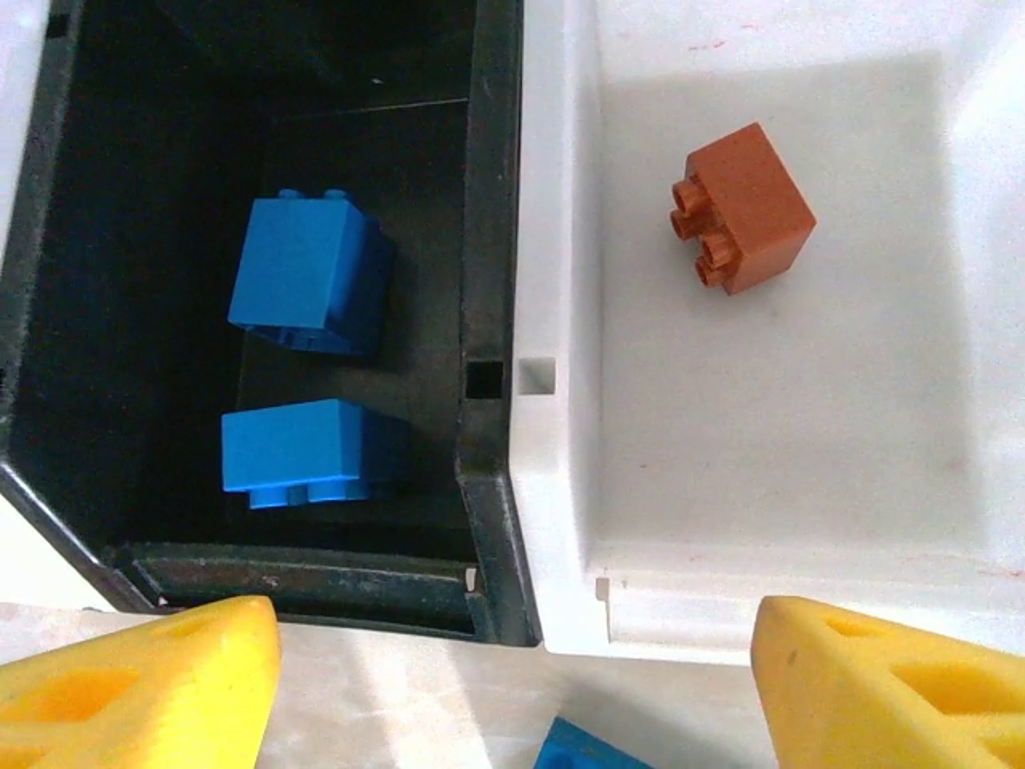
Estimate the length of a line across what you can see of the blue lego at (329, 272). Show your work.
Physical span ≈ 4.4 cm
Opposite edges: (242, 256), (389, 283)
Span in pixels = √((389 − 242)² + (283 − 256)²) = 149 px
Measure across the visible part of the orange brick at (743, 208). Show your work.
Physical span ≈ 3.3 cm
Opposite edges: (685, 239), (793, 183)
Span in pixels = √((793 − 685)² + (239 − 183)²) = 122 px
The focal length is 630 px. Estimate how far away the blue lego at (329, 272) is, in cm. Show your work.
Depth = focal length × physical span ÷ span in pixels = 630 × 4.4 ÷ 149 = 18.6 cm
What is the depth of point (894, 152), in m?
0.180
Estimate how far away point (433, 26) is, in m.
0.183
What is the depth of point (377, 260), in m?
0.196
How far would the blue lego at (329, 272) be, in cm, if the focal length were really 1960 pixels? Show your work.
Depth = focal length × physical span ÷ span in pixels = 1960 × 4.4 ÷ 149 = 57.9 cm
